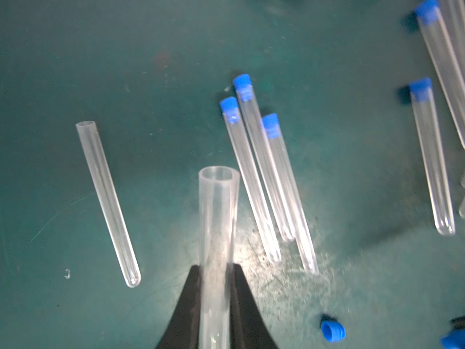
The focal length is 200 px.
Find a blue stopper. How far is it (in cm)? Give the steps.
Location: (332, 329)
Edges: (322, 331), (345, 331)
Size in the image = 345 - 322 = 23 px
True size ≈ 2.3 cm
Depth = focal length × true size / size in the image = 200 × 2.3 / 23 = 20.0 cm
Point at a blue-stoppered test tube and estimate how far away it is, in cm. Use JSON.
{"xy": [431, 21], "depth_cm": 20.5}
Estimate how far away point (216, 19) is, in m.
0.188
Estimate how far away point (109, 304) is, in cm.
18.6
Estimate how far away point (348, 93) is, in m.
0.201
